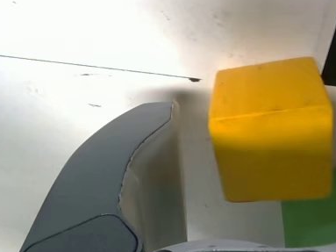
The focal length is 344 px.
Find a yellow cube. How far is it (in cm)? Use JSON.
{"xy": [273, 127], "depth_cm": 10.9}
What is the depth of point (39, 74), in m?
0.162
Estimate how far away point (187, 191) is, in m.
0.187
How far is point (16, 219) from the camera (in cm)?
23.2
